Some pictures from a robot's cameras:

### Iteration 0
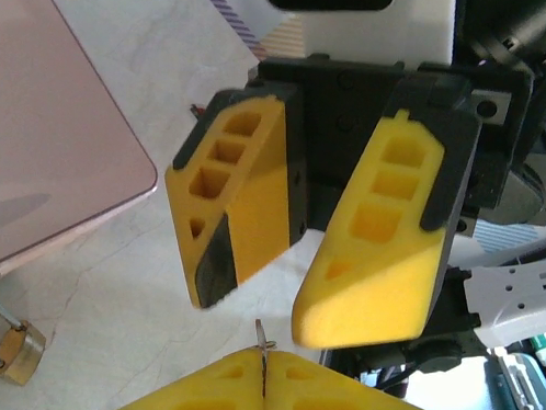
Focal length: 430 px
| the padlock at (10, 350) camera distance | 23 centimetres |
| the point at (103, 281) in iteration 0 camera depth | 31 centimetres |

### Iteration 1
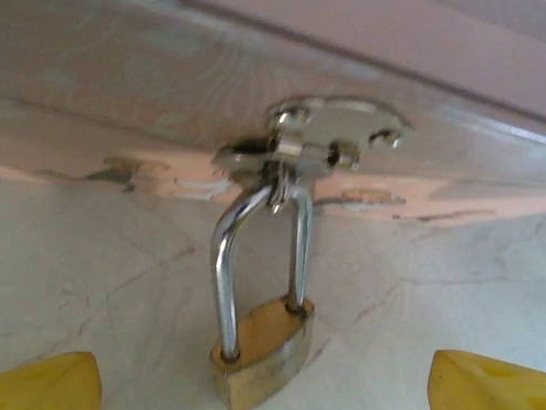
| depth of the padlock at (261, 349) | 11 centimetres |
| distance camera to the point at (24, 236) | 10 centimetres |

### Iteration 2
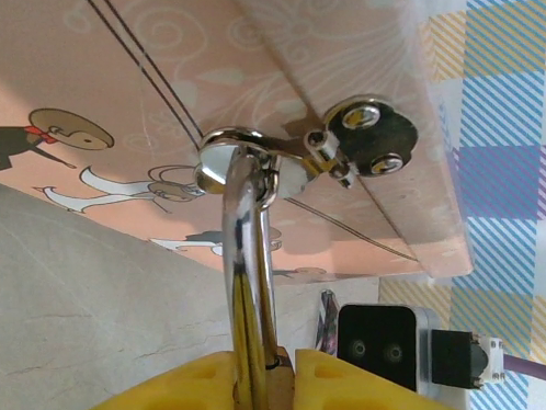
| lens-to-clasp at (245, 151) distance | 7 centimetres |
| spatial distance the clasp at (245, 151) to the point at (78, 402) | 13 centimetres |

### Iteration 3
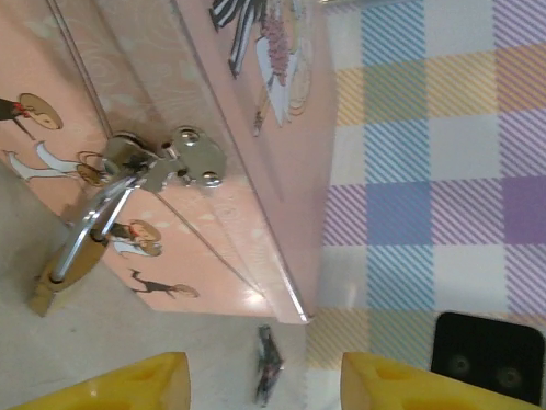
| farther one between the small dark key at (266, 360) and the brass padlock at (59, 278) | the small dark key |
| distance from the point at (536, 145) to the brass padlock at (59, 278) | 60 centimetres |

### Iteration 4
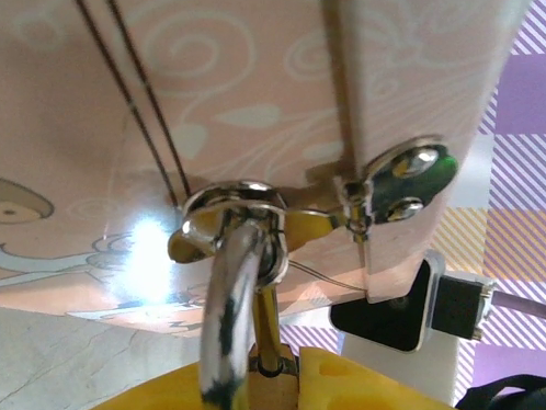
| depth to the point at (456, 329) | 18 centimetres |
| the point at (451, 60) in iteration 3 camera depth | 61 centimetres |
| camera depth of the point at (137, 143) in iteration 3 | 12 centimetres |
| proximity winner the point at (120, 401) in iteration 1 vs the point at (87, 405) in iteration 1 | the point at (87, 405) in iteration 1 |
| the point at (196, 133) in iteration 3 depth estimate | 11 centimetres |
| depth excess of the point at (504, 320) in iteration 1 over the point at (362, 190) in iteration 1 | 8 centimetres |
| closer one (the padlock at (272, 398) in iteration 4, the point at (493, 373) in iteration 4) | the padlock at (272, 398) in iteration 4 |
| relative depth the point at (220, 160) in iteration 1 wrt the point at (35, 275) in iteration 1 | -3 centimetres |
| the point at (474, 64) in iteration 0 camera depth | 18 centimetres |
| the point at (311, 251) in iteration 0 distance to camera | 51 centimetres |
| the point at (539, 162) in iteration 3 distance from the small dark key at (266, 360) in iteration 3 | 44 centimetres |
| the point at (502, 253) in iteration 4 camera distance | 53 centimetres |
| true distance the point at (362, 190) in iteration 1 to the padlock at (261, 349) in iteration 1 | 5 centimetres |
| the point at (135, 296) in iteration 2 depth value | 17 centimetres |
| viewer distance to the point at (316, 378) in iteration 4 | 8 centimetres |
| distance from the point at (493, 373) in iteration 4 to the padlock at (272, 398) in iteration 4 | 58 centimetres |
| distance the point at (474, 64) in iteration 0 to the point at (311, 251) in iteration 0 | 35 centimetres |
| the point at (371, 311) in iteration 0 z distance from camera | 10 centimetres |
